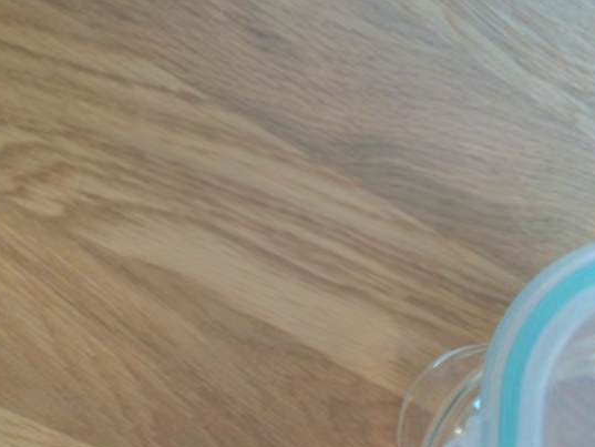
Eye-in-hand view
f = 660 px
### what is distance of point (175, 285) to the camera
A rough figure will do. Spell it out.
Nineteen centimetres.

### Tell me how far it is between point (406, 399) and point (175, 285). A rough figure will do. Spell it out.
Eight centimetres.

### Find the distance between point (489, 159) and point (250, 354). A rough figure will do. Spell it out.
Nine centimetres.

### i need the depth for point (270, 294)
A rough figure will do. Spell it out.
Nineteen centimetres.

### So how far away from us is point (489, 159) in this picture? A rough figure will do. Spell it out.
Twenty centimetres.

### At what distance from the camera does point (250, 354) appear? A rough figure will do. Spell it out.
Nineteen centimetres.

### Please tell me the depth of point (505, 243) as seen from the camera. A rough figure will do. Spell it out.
Twenty-one centimetres.

